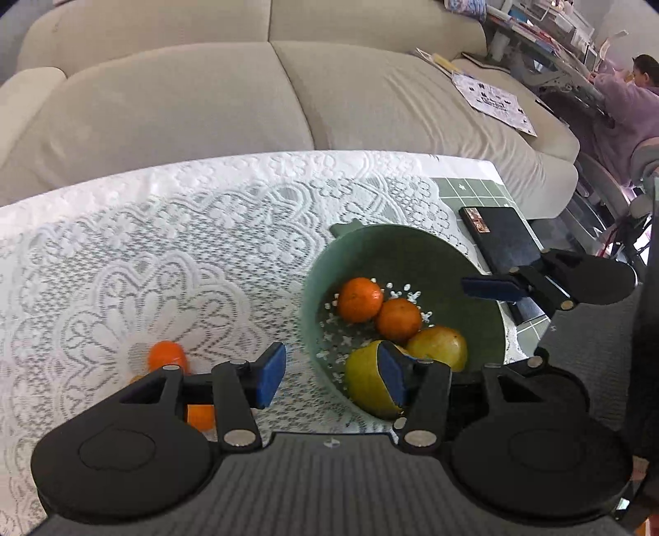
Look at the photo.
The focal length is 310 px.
Checking: how far is the spot at pixel (291, 266) from my camera right now? (in centimetres) 34.7
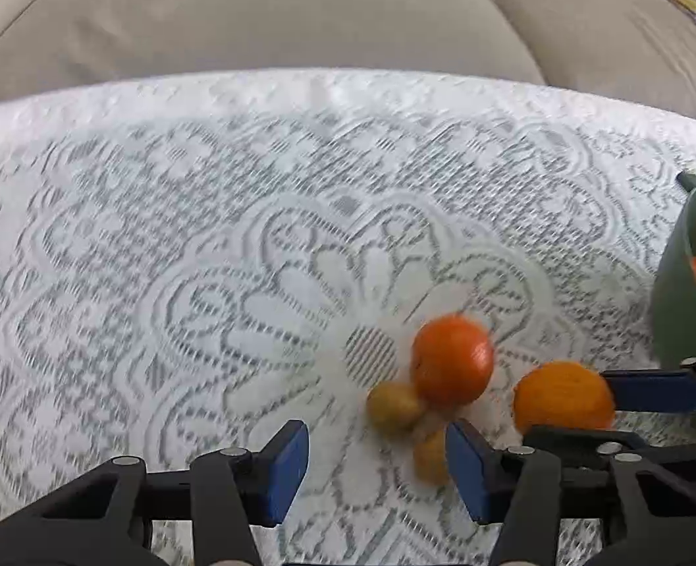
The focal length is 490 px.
Checking: how far is the spot at pixel (501, 158) from my camera right now? (in centimetres) 36.6
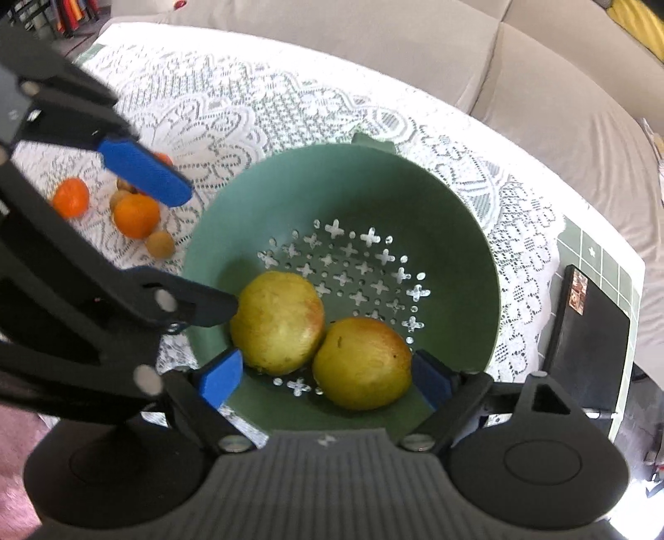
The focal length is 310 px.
Checking: how far is the spot at pixel (154, 40) from my camera right now? (in centimetres) 39.3
